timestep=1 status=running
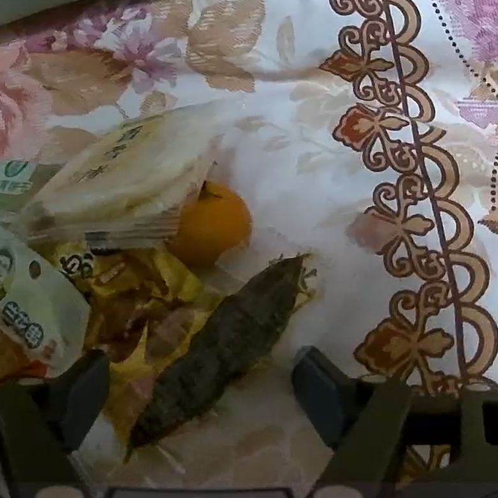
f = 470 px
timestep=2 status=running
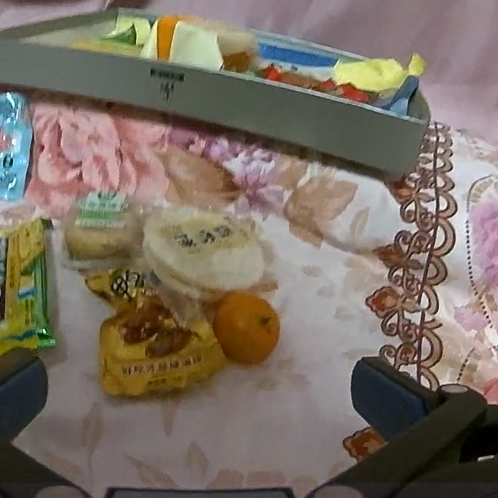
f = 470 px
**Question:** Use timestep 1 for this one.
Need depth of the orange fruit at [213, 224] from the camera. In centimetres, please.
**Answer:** I'd say 17.6 cm.

